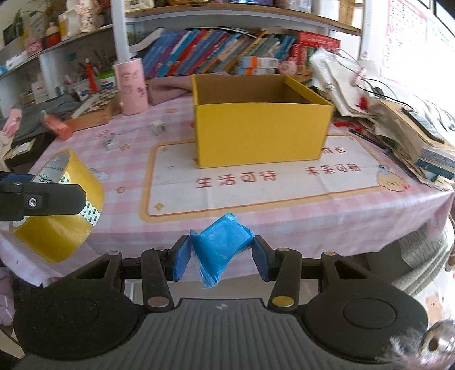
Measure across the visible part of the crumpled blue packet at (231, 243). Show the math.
Actual size ≈ 3.8 cm
Edges: (198, 259), (253, 234)
Size in pixels = √((253 − 198)² + (259 − 234)²) = 60 px
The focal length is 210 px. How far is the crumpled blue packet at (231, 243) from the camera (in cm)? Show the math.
Depth = focal length × actual size / size in pixels = 210 × 3.8 / 60 = 13.3 cm
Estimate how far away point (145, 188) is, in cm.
33.3
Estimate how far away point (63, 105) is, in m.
0.534
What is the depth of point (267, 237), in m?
0.298
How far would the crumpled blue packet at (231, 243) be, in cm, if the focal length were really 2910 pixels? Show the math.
Depth = focal length × actual size / size in pixels = 2910 × 3.8 / 60 = 184.3 cm
